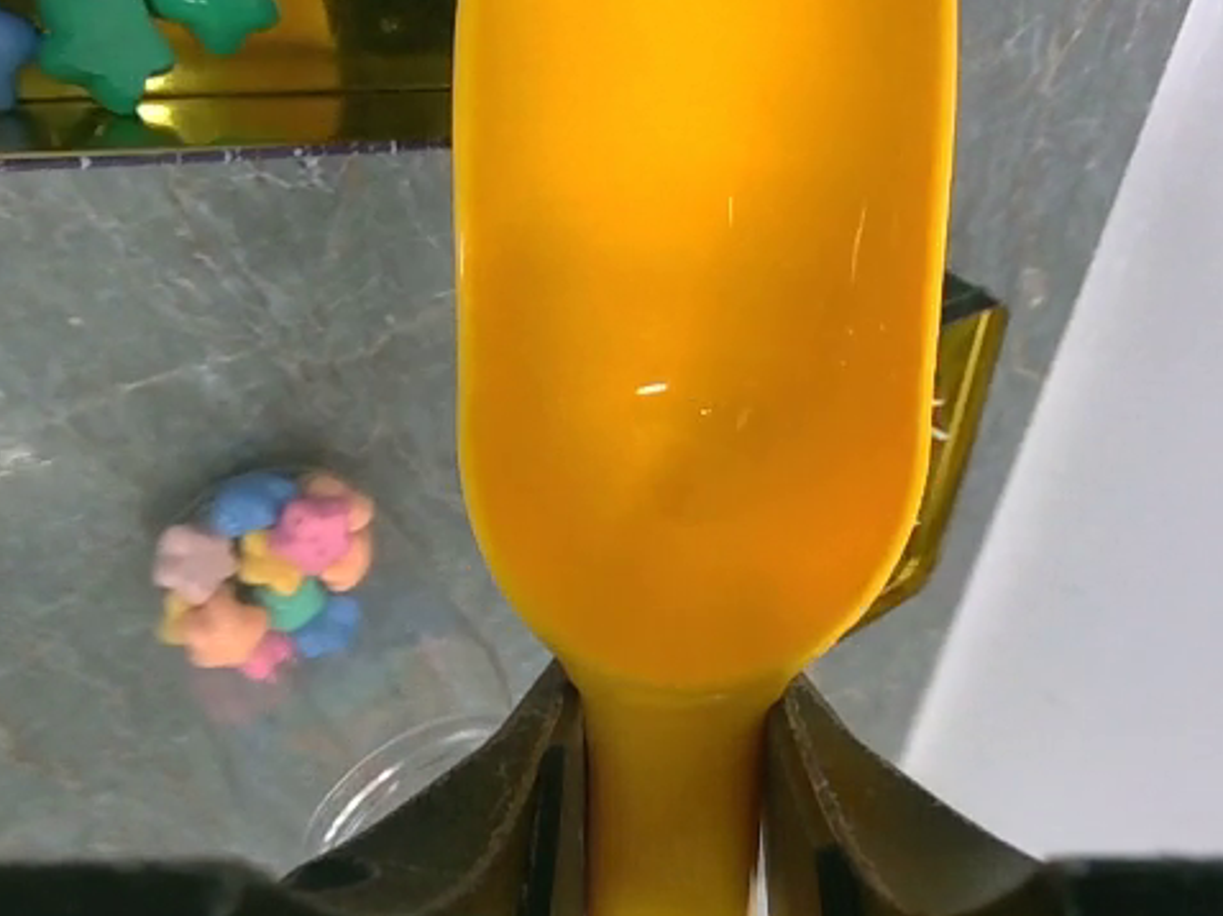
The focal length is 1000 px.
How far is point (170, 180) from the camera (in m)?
0.237
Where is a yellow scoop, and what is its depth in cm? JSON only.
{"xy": [704, 101], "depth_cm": 10.9}
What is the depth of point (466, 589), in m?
0.384
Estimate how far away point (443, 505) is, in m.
0.351
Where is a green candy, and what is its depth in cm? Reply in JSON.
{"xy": [108, 49], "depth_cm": 18.8}
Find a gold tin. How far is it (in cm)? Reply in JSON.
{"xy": [351, 75], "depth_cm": 22.1}
